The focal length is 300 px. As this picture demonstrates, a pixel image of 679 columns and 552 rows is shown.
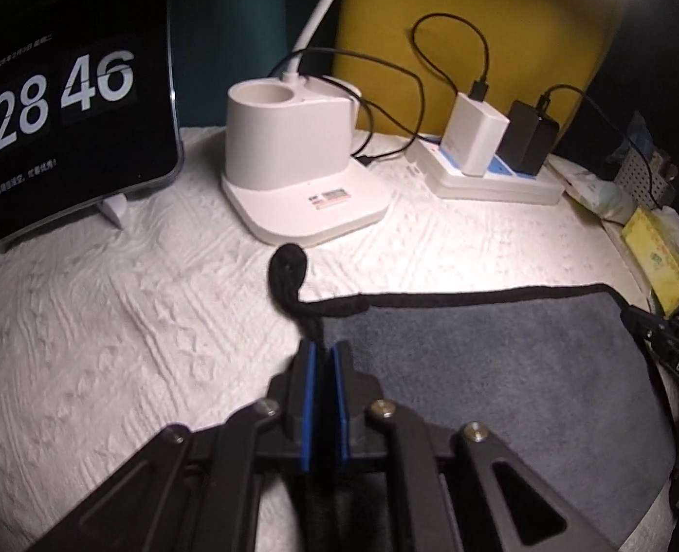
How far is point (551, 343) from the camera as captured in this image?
0.148 metres

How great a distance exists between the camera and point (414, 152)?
0.254 meters

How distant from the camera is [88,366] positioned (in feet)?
0.326

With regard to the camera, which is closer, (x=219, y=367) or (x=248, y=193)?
(x=219, y=367)

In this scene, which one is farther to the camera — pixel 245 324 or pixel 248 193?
pixel 248 193

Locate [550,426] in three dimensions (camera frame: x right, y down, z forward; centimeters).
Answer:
(11.4, 7.9, 11.4)

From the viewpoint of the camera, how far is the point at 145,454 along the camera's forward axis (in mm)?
53

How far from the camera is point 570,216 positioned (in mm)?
274

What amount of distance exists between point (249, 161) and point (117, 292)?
0.109 metres

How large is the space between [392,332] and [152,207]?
0.557 feet

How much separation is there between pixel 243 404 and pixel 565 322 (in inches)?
7.97

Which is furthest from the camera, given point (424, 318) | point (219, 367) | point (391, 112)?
point (391, 112)

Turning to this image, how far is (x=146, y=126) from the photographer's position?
0.151 m

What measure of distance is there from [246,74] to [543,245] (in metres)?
0.296

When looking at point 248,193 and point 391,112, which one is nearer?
point 248,193

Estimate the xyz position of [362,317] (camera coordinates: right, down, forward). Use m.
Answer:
(0.011, 0.019, 0.141)

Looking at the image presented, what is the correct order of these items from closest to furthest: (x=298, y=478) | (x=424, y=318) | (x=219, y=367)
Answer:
(x=298, y=478) < (x=219, y=367) < (x=424, y=318)

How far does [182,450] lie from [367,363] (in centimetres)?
8.5

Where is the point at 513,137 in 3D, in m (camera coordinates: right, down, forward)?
(0.176, -0.138, 0.239)

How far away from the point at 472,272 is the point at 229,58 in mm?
246

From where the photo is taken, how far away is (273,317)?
0.454ft

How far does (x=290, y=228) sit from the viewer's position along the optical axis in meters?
0.168

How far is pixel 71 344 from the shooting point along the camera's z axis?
0.335ft
